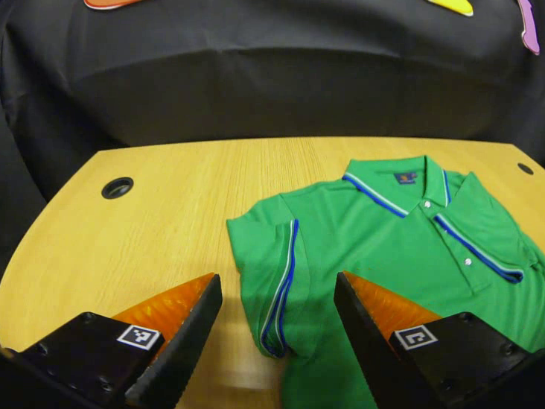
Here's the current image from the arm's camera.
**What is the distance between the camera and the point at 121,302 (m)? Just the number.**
0.158

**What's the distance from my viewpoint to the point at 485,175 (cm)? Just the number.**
29.2

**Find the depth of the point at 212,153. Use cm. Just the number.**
35.2

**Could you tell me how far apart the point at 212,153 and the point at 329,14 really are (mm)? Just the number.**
309

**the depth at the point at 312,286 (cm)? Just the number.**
17.8

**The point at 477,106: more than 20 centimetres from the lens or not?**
yes

